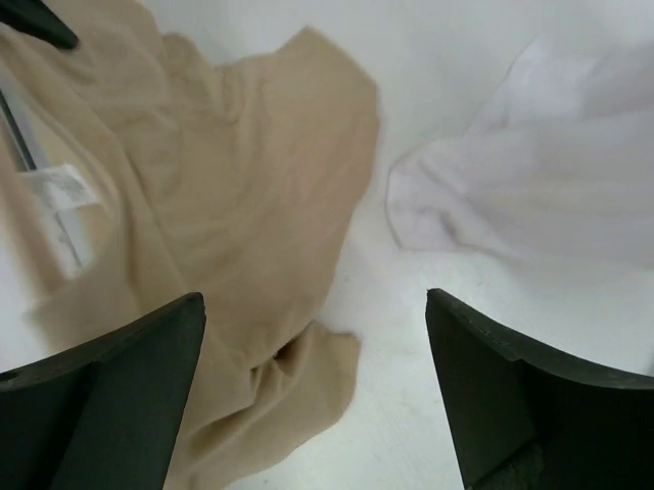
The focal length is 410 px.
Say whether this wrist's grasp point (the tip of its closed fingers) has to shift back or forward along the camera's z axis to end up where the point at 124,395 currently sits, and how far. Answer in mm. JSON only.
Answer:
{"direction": "back", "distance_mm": 58}

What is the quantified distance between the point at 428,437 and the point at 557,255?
0.204m

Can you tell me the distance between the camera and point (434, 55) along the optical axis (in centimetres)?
43.7

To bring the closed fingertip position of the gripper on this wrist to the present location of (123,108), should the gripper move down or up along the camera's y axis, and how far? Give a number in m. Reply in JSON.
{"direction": "up", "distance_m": 0.121}

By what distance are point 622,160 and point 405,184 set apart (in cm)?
18.7

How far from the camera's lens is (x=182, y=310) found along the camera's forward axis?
0.415ft

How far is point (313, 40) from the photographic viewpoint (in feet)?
1.475

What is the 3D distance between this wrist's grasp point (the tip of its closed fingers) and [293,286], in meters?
0.241

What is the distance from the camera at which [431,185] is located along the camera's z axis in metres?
0.410

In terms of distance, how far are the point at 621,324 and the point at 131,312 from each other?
0.424m

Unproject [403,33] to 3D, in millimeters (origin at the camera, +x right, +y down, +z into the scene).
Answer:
(82, -238, 444)

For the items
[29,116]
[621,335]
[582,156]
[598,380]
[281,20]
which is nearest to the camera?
[598,380]

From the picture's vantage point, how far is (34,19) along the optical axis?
0.797ft

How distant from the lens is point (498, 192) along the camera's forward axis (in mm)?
378

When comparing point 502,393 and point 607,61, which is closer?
point 502,393

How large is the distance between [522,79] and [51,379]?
0.478 m

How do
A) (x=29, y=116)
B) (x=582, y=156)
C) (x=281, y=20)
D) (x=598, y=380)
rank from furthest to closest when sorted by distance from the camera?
(x=281, y=20) > (x=582, y=156) > (x=29, y=116) > (x=598, y=380)

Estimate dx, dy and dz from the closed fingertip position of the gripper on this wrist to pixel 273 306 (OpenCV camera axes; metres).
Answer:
(-0.046, 0.035, 0.222)

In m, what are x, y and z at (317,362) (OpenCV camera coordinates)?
(-0.011, 0.107, 0.377)

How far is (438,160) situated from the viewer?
0.403 meters

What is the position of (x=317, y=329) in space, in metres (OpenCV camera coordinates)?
(-0.012, 0.080, 0.397)

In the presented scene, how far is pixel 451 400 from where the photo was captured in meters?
0.120

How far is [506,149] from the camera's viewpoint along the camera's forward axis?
0.381 meters

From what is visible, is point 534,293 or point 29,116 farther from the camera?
point 534,293

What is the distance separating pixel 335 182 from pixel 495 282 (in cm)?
18.7

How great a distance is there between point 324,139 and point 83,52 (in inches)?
8.49

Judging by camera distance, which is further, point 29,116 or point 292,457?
point 292,457
